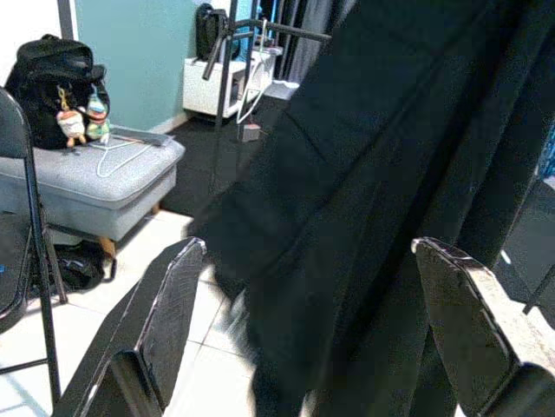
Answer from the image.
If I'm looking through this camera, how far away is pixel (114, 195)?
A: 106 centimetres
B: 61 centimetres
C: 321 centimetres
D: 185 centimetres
A

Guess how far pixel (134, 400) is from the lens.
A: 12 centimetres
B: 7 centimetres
B

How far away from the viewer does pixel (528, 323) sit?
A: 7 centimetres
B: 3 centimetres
A

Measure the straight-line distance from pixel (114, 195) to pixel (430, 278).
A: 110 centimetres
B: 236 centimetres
A

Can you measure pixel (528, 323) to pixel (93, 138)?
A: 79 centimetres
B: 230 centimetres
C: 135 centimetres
C

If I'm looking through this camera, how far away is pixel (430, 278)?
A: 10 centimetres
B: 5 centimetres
A

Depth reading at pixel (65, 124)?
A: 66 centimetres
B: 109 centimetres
B

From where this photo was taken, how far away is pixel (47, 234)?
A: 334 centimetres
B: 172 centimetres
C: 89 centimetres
C

